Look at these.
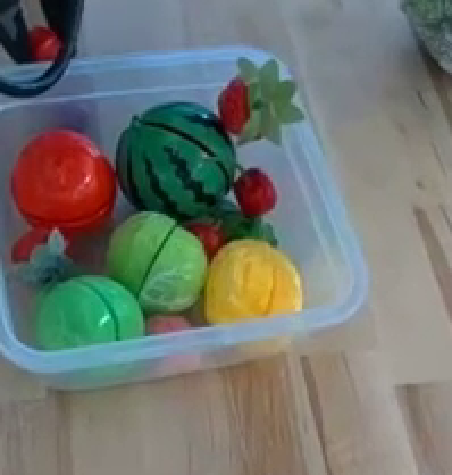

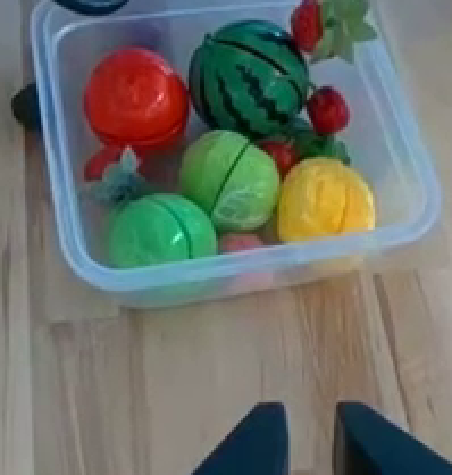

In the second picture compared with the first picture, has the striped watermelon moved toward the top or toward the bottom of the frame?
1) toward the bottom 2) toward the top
2) toward the top
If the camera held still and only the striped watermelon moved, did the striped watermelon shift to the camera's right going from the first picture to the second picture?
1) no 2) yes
2) yes
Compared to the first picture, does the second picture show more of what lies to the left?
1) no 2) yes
2) yes
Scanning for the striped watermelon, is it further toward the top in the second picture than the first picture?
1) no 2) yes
2) yes
